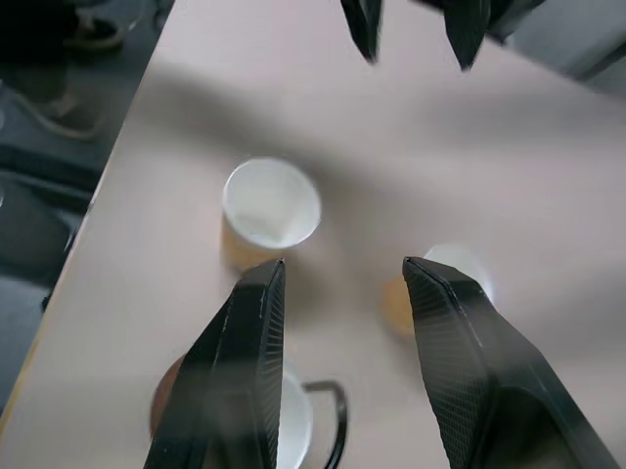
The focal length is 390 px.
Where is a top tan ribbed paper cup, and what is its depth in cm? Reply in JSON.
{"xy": [270, 200], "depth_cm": 32.9}
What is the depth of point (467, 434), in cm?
6.6
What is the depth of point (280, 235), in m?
0.344
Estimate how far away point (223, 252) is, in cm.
33.5
